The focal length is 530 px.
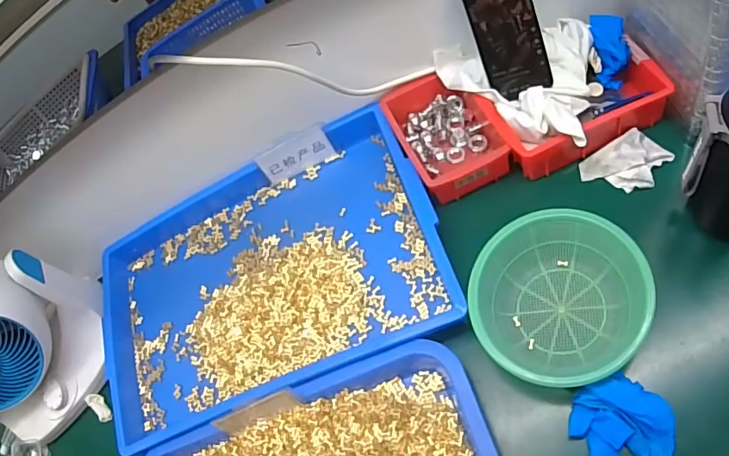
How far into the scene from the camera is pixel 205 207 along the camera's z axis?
676 mm

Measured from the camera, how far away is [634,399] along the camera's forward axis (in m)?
0.397

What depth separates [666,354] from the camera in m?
0.425

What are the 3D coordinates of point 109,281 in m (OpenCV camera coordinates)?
(-0.343, 0.060, 0.649)

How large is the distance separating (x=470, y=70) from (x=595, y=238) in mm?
234

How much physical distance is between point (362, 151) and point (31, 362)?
0.485m

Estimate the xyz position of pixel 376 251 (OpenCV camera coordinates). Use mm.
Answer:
(12, 25, 568)

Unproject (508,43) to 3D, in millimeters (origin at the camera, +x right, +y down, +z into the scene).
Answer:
(145, -199, 522)

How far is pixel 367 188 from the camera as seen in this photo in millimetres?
608

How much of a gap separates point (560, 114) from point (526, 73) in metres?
0.067

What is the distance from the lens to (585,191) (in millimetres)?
528

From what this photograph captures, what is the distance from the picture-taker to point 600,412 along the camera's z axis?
0.400 metres

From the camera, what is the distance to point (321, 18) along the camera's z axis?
0.531 m

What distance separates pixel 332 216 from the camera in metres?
0.608

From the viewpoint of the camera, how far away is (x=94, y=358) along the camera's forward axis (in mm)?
604

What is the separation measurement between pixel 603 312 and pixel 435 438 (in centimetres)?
19.9
